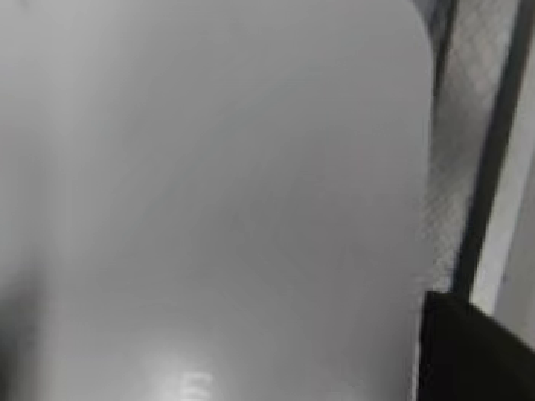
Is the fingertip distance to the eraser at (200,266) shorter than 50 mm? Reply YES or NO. YES
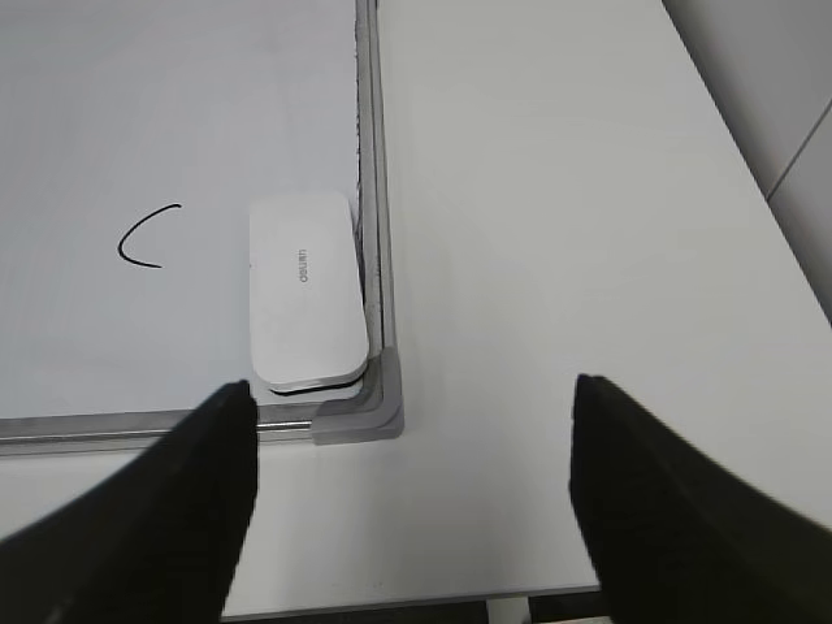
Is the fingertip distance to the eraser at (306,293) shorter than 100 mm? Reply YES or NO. NO
